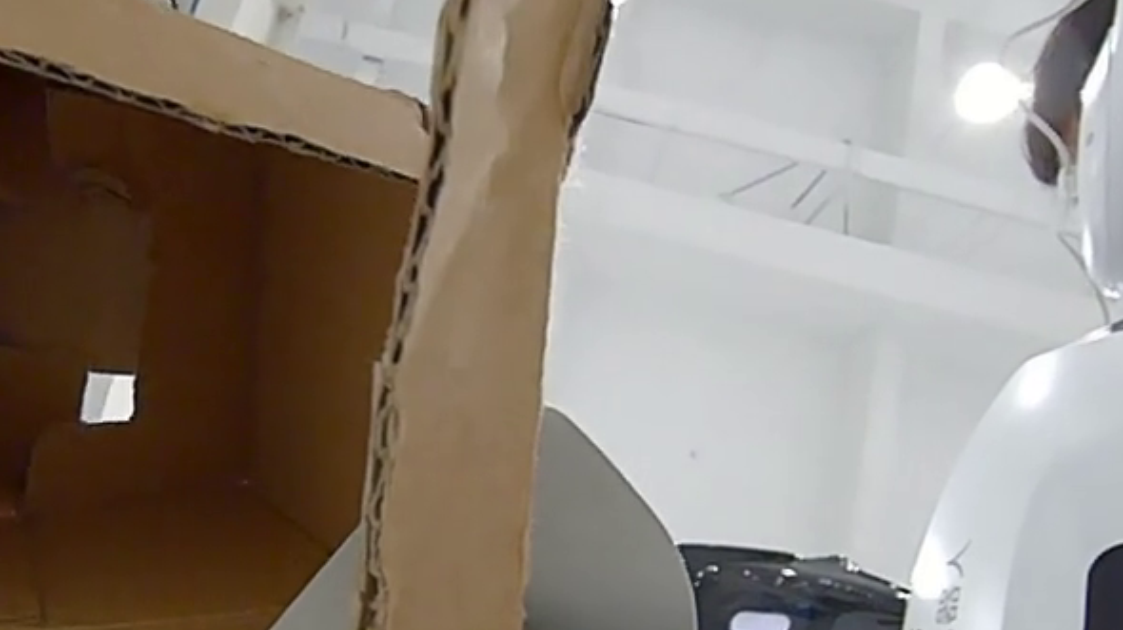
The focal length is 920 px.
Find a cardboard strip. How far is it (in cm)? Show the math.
Location: (533, 4)
Opposite edges: (369, 467), (534, 486)
Size in pixels = √((534 - 369)² + (486 - 467)²) = 166 px
True size ≈ 1.5 cm
Distance = focal length × true size / size in pixels = 920 × 1.5 / 166 = 8.3 cm
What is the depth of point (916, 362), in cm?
388.8
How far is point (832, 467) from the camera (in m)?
3.839
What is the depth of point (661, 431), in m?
3.790
